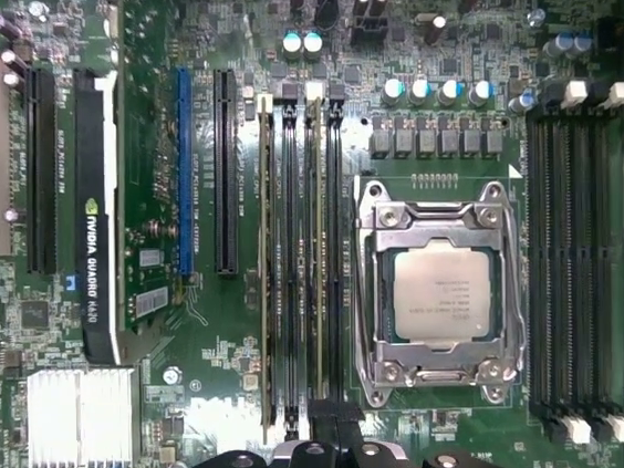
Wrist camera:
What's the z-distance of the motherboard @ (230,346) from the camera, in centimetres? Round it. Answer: 20 centimetres
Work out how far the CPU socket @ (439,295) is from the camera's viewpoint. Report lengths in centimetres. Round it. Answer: 19 centimetres
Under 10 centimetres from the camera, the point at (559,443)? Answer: no
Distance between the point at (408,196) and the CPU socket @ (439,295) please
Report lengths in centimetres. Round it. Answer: 5 centimetres
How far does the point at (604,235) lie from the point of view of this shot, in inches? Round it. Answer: 8 inches
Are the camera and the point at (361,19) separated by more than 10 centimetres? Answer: yes
